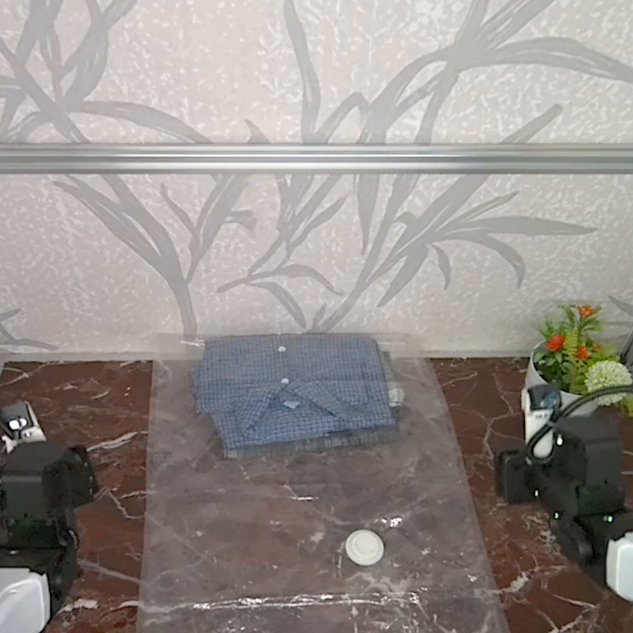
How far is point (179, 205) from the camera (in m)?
1.042
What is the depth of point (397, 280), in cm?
115.3
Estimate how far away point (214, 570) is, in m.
0.973
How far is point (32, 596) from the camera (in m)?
0.602
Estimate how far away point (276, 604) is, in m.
0.929
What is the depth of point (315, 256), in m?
1.113
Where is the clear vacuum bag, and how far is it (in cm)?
(310, 560), 98.0 cm
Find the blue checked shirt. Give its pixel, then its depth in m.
(257, 391), 1.119 m
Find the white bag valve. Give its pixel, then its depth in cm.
(364, 546), 97.5 cm
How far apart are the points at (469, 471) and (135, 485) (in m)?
0.519
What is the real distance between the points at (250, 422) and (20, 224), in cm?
46.8
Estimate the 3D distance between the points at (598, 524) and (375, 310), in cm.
62.5
